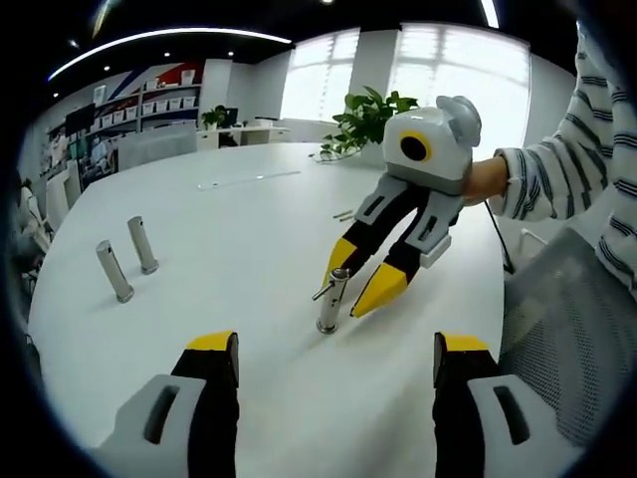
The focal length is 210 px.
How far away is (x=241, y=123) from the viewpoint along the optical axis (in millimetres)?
2905

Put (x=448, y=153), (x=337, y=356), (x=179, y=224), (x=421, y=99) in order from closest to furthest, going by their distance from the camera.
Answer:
(x=448, y=153)
(x=337, y=356)
(x=179, y=224)
(x=421, y=99)

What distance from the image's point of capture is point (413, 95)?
1930 mm

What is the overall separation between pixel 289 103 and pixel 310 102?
584 millimetres

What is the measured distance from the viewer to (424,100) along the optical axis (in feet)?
6.162

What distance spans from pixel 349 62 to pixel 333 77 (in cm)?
37.4

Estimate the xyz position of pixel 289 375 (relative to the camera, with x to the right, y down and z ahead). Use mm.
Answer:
(-31, 97, 131)

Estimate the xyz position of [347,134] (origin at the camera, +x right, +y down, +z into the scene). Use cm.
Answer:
(6.5, -43.4, 76.4)

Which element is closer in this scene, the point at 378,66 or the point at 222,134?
the point at 378,66

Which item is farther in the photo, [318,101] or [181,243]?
[318,101]

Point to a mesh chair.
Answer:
(578,328)

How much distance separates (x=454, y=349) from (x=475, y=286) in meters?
0.228

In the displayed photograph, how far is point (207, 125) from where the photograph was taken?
235.4 centimetres

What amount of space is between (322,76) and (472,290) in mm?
3716

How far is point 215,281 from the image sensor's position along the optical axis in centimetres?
19.5

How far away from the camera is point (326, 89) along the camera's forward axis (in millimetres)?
2714

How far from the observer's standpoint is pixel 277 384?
123 mm

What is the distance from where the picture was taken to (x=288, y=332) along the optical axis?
16.4 cm
